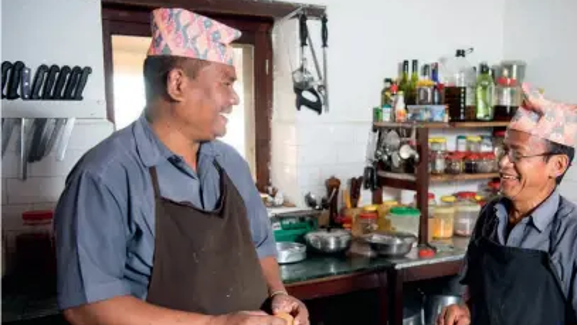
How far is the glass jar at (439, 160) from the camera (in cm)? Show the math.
Opposite edges: (438, 150), (438, 174)
True span parallel to the image plane ≈ 15.7 cm
Span in the image = 174 − 150 = 24 px
Focal length ≈ 730 px
Distance = focal length × true span ÷ span in the image = 730 × 15.7 ÷ 24 = 477.5 cm
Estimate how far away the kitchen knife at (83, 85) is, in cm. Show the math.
Opposite edges: (88, 66), (76, 100)
True span parallel to the image plane ≈ 18.8 cm
Span in the image = √((88 − 76)² + (100 − 66)²) = 36 px
Distance = focal length × true span ÷ span in the image = 730 × 18.8 ÷ 36 = 381.2 cm
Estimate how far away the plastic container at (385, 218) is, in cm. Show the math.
Opposite edges: (390, 200), (381, 230)
True span parallel to the image plane ≈ 19.9 cm
Span in the image = √((390 − 381)² + (230 − 200)²) = 31 px
Distance = focal length × true span ÷ span in the image = 730 × 19.9 ÷ 31 = 468.6 cm
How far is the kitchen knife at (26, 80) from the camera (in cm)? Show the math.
Opposite edges: (27, 66), (24, 99)
True span parallel to the image plane ≈ 16.5 cm
Span in the image = √((27 − 24)² + (99 − 66)²) = 33 px
Distance = focal length × true span ÷ span in the image = 730 × 16.5 ÷ 33 = 365.0 cm
